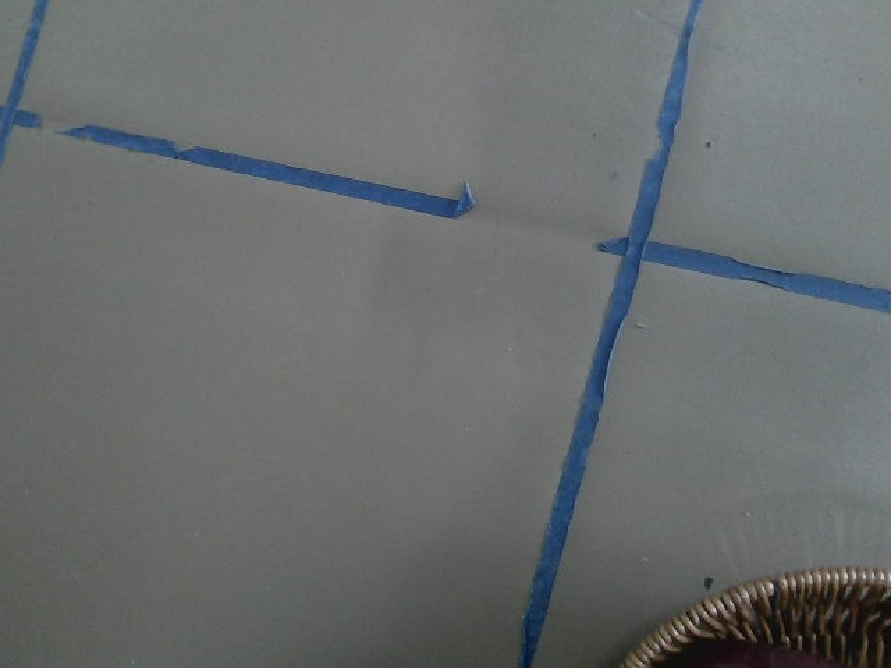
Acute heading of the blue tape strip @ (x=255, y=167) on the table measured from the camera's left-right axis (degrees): 13
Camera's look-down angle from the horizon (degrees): 77
